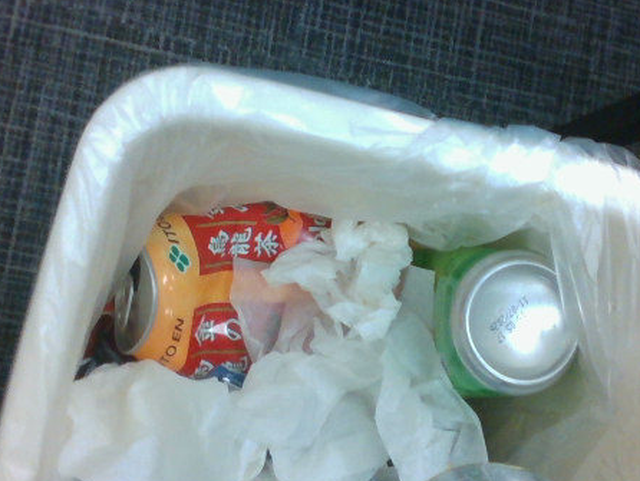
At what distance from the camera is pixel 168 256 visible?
0.38 metres

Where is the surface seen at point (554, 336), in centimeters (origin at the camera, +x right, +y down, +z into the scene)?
(9.7, 4.0, 36.2)

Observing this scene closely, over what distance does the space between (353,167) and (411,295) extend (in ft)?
0.40

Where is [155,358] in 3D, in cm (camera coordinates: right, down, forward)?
(-7.2, 5.2, 38.0)

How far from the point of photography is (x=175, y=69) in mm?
288

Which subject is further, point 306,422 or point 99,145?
point 306,422

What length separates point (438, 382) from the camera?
394 millimetres

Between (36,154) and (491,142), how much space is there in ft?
1.51

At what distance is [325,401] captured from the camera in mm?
392

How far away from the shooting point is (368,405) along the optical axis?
15.96 inches

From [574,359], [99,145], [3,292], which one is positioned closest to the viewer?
[99,145]

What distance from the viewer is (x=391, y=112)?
11.89 inches

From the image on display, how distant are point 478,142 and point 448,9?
48.7 centimetres

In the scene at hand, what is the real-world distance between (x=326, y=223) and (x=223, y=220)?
0.05 metres

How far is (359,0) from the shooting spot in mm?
746

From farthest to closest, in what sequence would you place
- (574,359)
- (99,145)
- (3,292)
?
(3,292)
(574,359)
(99,145)

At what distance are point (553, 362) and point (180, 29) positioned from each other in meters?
0.46

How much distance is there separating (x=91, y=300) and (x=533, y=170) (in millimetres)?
160

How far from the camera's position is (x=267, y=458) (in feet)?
1.30

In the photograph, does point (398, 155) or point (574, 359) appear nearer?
point (398, 155)

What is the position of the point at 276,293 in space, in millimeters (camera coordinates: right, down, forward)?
(-21, 25, 412)

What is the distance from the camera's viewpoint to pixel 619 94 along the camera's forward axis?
794 millimetres

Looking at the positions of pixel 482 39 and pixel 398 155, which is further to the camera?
pixel 482 39
